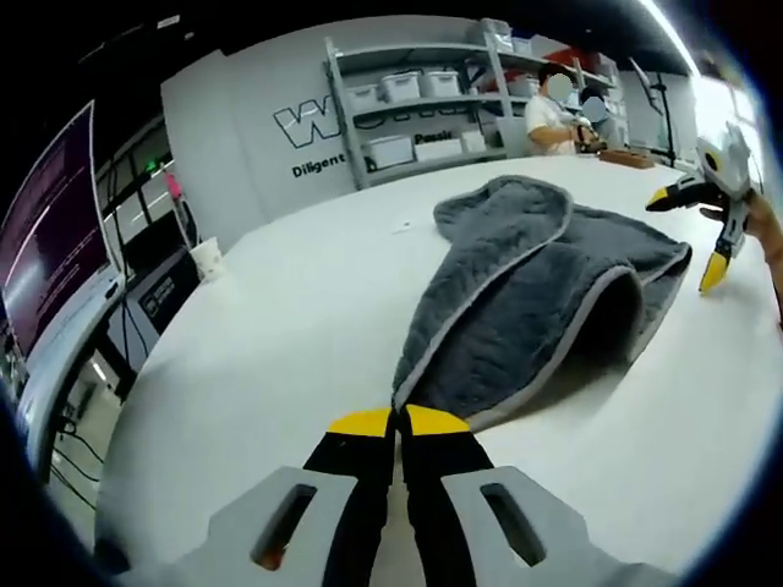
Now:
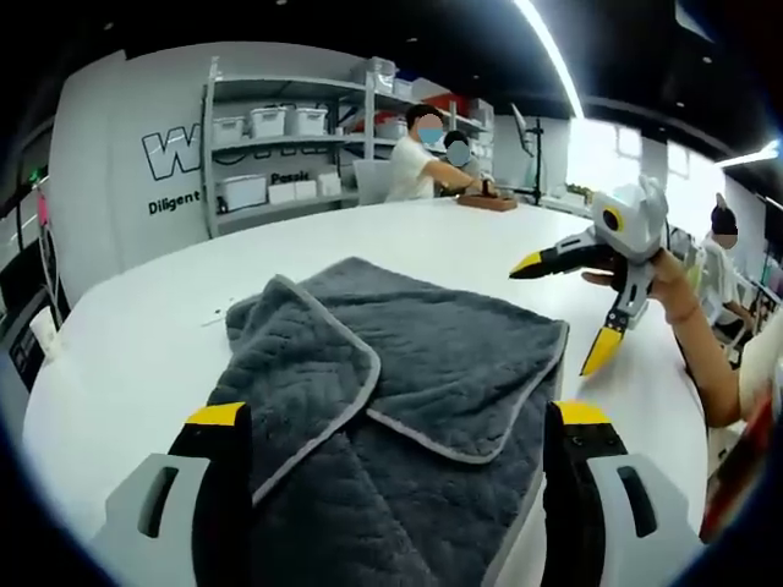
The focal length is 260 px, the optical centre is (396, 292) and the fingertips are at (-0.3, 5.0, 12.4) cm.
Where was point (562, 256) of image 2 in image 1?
[682, 191]
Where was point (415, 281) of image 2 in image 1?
[576, 205]
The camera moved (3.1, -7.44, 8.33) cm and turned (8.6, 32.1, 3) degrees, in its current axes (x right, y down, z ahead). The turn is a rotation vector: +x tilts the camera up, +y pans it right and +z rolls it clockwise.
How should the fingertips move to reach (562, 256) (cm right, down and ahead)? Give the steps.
In image 1: (682, 191)
Lens distortion: too large to triangulate
Depth ~ 26.2 cm
Right of the camera ~ 19.8 cm
Down from the camera ~ -4.3 cm
From the fingertips = (right, down, depth) - fingertips = (19.8, -4.3, 26.2) - (-0.3, 5.0, 12.4) = (20.1, -9.3, 13.8) cm
If I closed now, would that point be between the fingertips? no
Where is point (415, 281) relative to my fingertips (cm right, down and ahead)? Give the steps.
In image 1: (576, 205)
Lens distortion: too large to triangulate
Depth ~ 36.9 cm
Right of the camera = (x - centre x) * depth / focal length = (415 - 396) * 36.9 / 260 = 2.7 cm
Down from the camera = (y - centre y) * depth / focal length = (281 - 292) * 36.9 / 260 = -1.6 cm
From the fingertips = (right, down, depth) - fingertips = (2.7, -1.6, 36.9) - (-0.3, 5.0, 12.4) = (3.0, -6.6, 24.5) cm
If I closed now, would that point be between the fingertips? no
